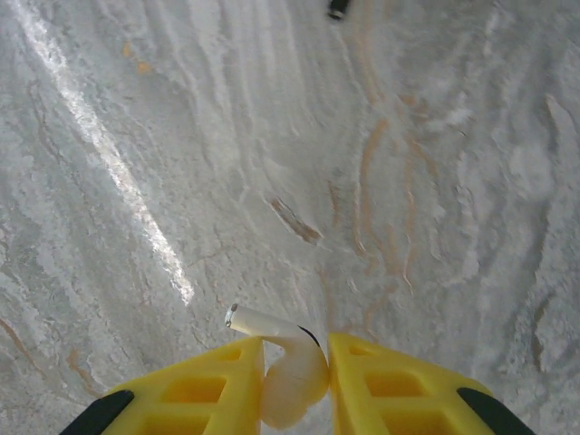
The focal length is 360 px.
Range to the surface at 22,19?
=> The z-distance from the camera to the surface at 22,19 is 11.7 cm.
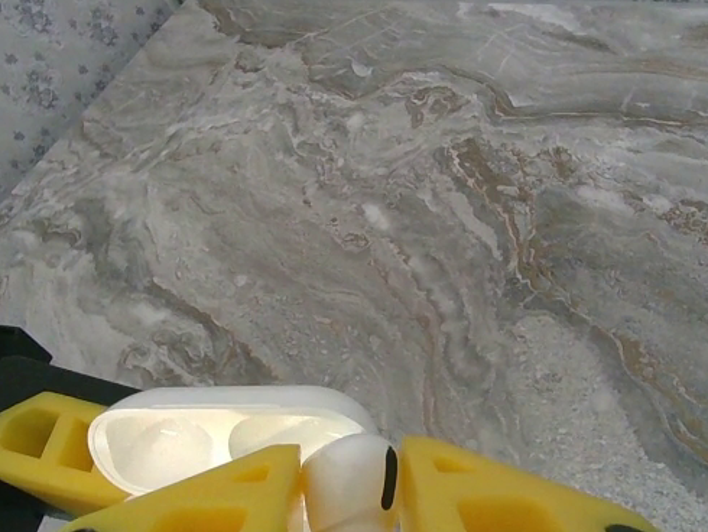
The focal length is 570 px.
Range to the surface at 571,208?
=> The z-distance from the camera to the surface at 571,208 is 37.3 cm.
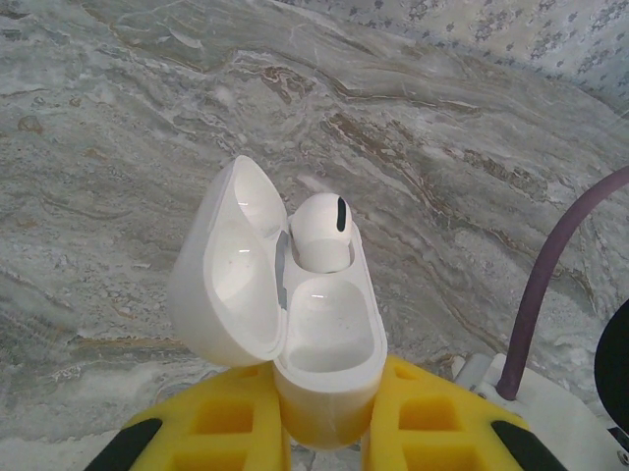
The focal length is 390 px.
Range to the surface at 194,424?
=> The z-distance from the camera to the surface at 194,424 is 6.4 cm.
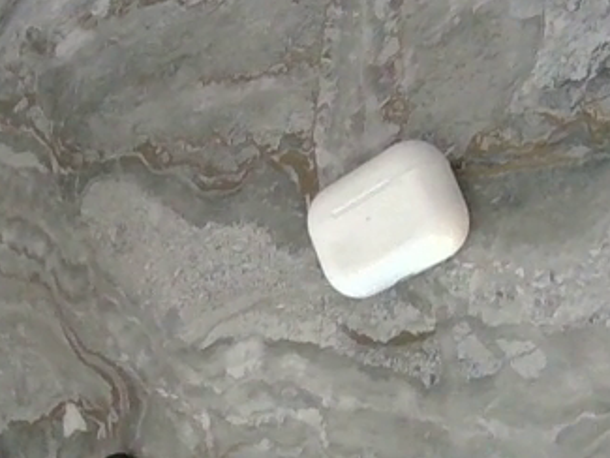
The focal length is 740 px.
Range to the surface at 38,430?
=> The z-distance from the camera to the surface at 38,430 is 41.4 cm.
